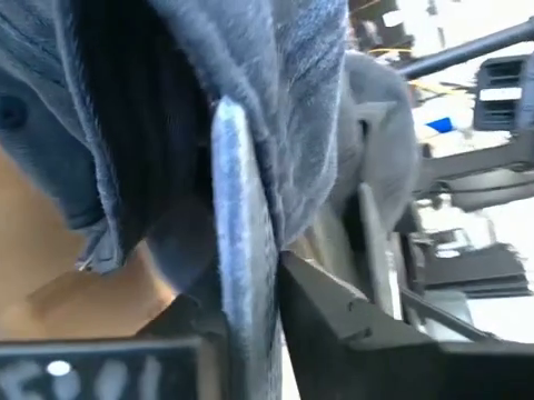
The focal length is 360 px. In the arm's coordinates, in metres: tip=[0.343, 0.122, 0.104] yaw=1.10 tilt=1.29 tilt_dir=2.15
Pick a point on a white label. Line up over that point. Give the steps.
White label: at (505, 93)
Spot straight below the gripper: (53, 319)
Gap right in the picture ≈ 0.190 m
Gap up in the picture ≈ 0.204 m
Picture right, in the arm's axes = (cos(yaw), sin(yaw)) = (cos(1.10), sin(1.10)) = (0.454, 0.891)
Picture up, in the arm's axes = (-sin(yaw), cos(yaw)) = (-0.891, 0.454)
Move = gap right × picture right + gap up × picture up = 0.190 × (0.454, 0.891) + 0.204 × (-0.891, 0.454) = (-0.096, 0.262) m
Goal = tip + move = (0.343, 0.122) + (-0.096, 0.262) = (0.247, 0.384) m
Distance to move = √((-0.096)² + 0.262²) = 0.279 m
Already lined up (within 0.02 m)? 0.279 ≥ 0.02, so no
